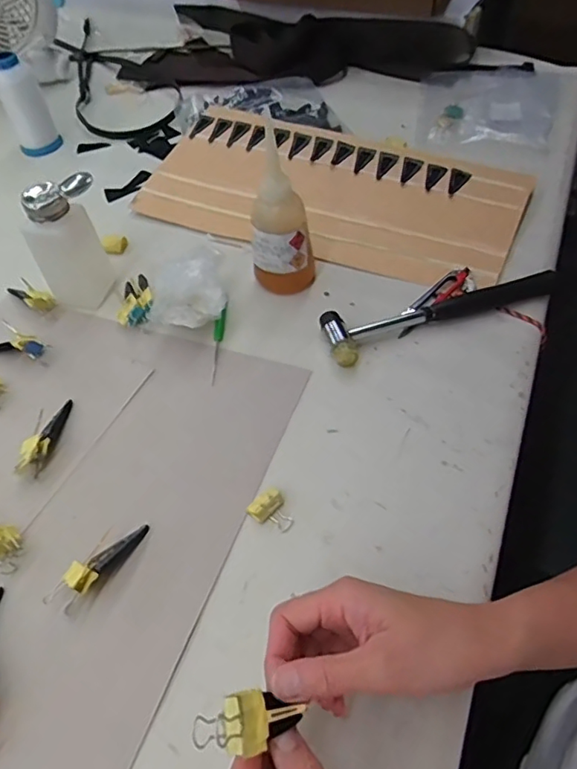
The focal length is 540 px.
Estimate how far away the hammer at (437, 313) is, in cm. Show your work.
Edge pixels: (331, 353), (555, 272)
Real span across the line of sight ≈ 24.3 cm
Span in pixels = √((555 - 331)² + (353 - 272)²) = 238 px
Distance = focal length × real span / span in pixels = 540 × 24.3 / 238 = 55.1 cm
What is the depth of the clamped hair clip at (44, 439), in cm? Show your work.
Edge pixels: (68, 399), (25, 471)
Real span across the line of sight ≈ 7.4 cm
Span in pixels = √((68 - 25)² + (471 - 399)²) = 84 px
Distance = focal length × real span / span in pixels = 540 × 7.4 / 84 = 47.6 cm
